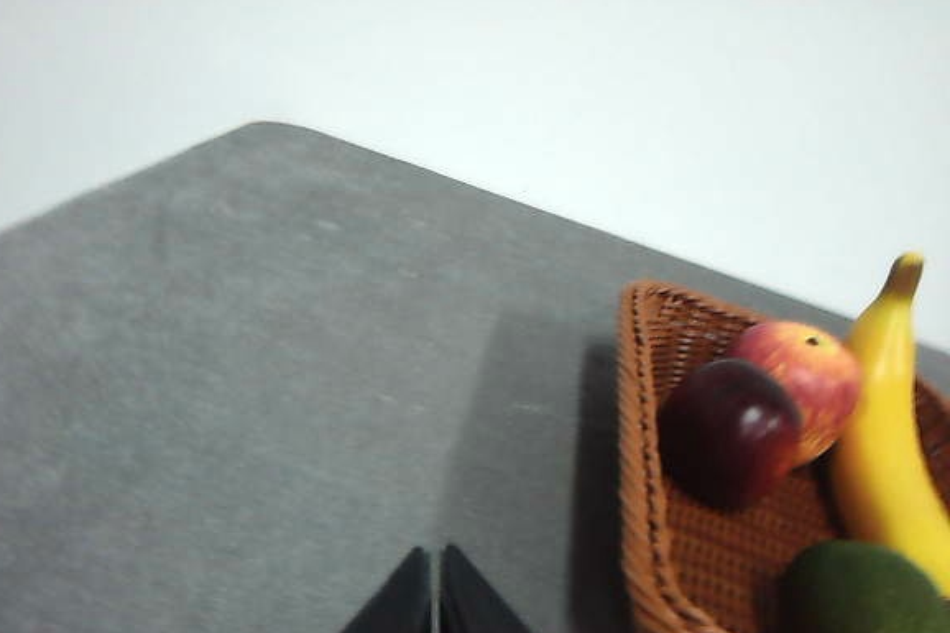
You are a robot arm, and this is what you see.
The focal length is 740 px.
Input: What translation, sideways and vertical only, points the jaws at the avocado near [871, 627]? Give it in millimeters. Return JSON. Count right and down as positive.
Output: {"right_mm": 140, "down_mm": 86}
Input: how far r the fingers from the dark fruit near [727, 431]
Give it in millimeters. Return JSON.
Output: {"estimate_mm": 247}
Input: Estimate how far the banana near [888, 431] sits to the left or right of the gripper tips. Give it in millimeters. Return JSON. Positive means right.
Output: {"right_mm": 227}
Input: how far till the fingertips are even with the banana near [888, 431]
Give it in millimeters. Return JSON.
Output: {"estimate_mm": 243}
